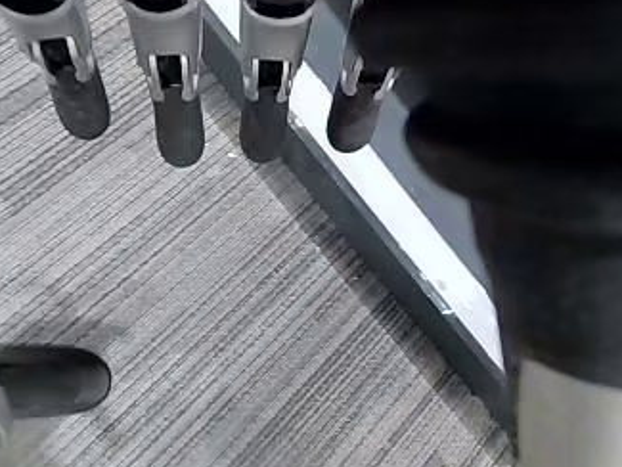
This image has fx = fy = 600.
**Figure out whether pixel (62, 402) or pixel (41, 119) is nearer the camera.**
pixel (62, 402)

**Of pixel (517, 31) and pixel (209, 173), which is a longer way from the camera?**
pixel (209, 173)

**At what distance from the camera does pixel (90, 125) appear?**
about 6.6 in

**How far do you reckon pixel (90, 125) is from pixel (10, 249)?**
about 16.7 in

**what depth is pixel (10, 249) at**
about 20.8 in

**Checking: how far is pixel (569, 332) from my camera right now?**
about 2.8 in

